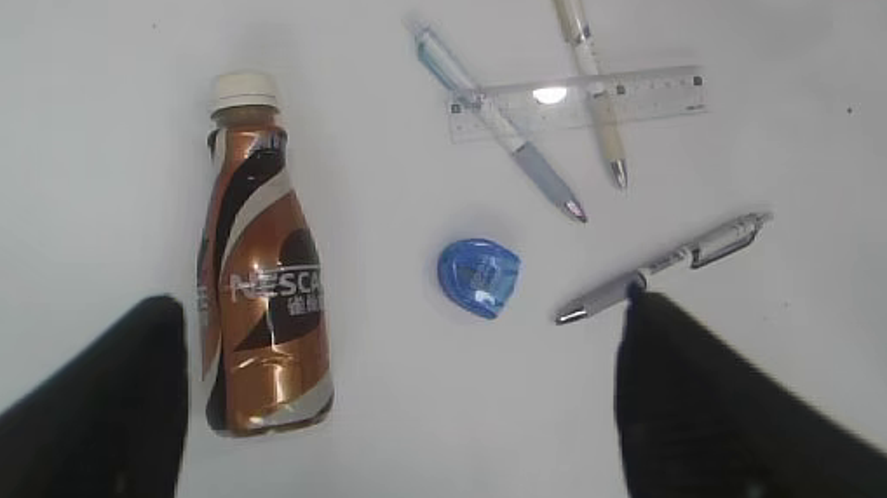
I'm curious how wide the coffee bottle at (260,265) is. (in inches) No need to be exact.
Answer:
2 in
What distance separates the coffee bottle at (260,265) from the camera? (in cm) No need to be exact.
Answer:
38 cm
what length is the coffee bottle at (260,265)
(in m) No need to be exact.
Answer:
0.16 m
